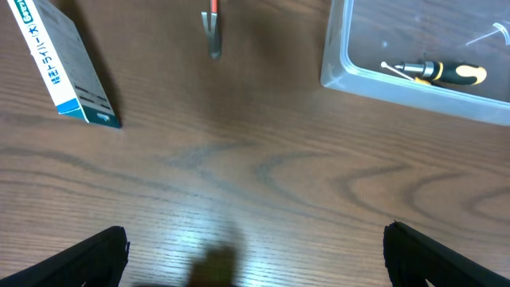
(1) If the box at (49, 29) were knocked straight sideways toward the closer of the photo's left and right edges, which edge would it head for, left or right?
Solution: left
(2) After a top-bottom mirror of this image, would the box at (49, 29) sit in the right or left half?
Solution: left
